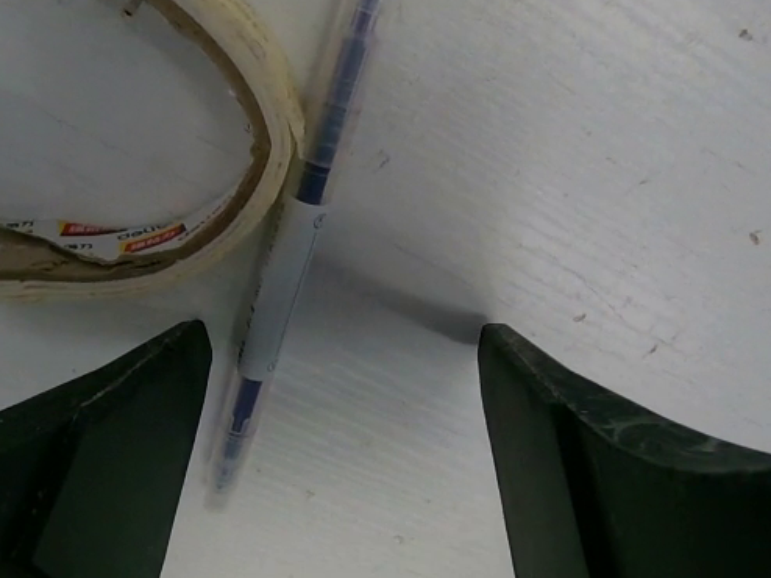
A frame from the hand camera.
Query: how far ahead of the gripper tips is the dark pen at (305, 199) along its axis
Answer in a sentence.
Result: The forward distance from the fingertips along the approach axis to the dark pen at (305, 199) is 1 cm.
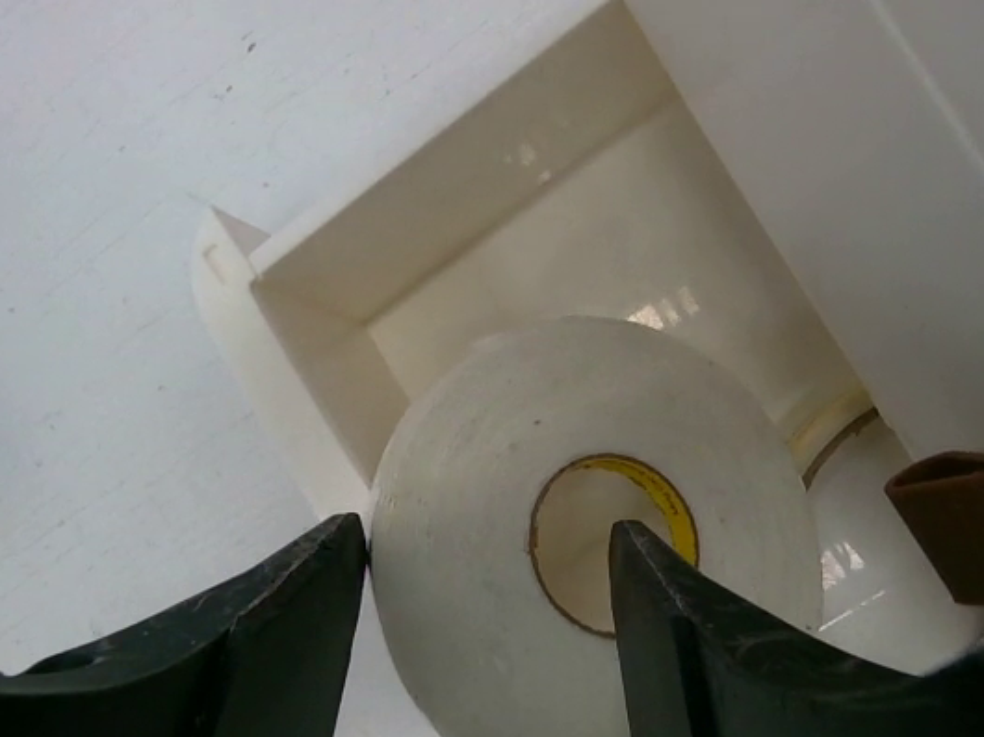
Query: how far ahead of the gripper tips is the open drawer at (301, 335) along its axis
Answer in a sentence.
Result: The forward distance from the fingertips along the approach axis to the open drawer at (301, 335) is 5 cm.
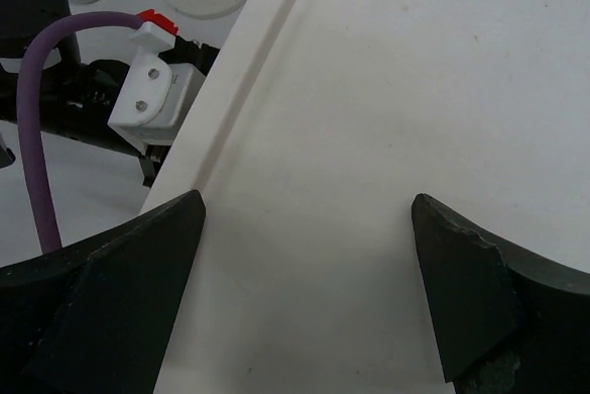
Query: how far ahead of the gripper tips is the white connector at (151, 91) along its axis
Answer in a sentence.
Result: The forward distance from the fingertips along the approach axis to the white connector at (151, 91) is 8 cm.
